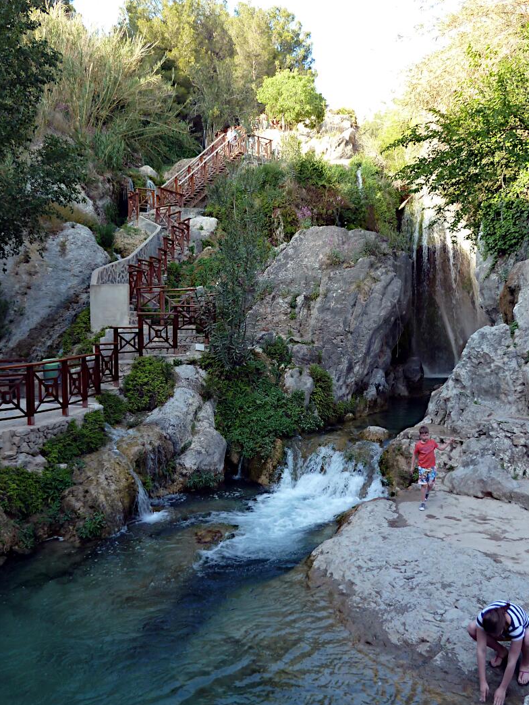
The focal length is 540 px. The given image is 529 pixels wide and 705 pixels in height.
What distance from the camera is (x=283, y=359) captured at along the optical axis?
15.8 meters

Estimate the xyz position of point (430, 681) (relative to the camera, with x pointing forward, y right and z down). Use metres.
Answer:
(5.41, 1.67, 3.31)

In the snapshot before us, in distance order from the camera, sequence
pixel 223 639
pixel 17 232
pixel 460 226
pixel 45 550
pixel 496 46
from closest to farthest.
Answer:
1. pixel 223 639
2. pixel 45 550
3. pixel 17 232
4. pixel 496 46
5. pixel 460 226

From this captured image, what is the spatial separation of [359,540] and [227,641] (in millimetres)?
2456

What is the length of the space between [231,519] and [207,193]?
17.8 m

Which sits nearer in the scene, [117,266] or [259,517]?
[259,517]

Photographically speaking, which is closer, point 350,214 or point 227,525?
point 227,525

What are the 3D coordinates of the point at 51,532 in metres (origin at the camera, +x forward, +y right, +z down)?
(9.16, -3.66, 3.09)

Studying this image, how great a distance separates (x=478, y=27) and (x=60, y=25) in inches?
692

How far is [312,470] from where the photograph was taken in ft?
41.3

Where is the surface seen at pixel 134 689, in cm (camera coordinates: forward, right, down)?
(565, -138, 357)

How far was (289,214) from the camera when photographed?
21.7m

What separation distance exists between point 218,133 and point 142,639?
96.7 feet

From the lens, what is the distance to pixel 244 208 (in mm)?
19054

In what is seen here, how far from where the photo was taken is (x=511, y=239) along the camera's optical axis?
13.3 metres

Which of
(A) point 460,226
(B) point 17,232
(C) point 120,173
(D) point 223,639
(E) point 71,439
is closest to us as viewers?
(D) point 223,639

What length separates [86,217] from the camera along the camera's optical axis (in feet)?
65.6

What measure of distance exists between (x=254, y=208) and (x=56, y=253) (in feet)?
22.1

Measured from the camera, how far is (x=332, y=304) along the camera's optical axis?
1691 centimetres

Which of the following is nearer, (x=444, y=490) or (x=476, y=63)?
(x=444, y=490)

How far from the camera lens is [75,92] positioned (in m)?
23.3

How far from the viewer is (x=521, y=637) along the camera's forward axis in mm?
4903

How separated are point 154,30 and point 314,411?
31465 mm
